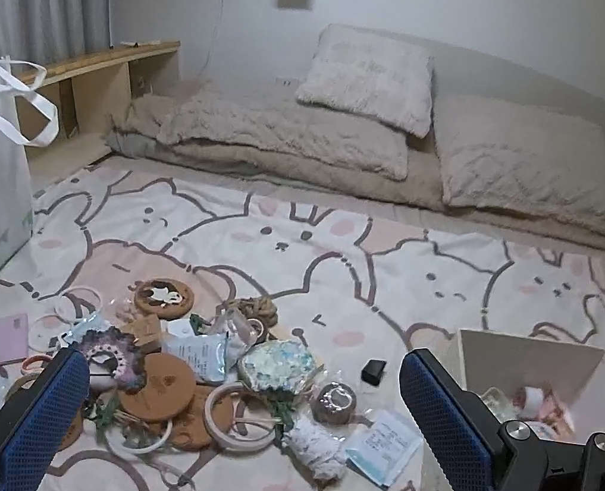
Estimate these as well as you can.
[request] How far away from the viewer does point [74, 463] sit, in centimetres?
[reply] around 30.4 centimetres
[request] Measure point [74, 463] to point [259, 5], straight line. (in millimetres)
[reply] around 1377 millimetres
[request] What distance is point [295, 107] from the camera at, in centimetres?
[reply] around 98.6 centimetres
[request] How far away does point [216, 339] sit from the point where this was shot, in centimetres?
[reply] around 45.9 centimetres
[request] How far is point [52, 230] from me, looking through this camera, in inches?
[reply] around 25.3 inches
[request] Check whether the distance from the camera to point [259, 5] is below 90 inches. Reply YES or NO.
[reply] YES
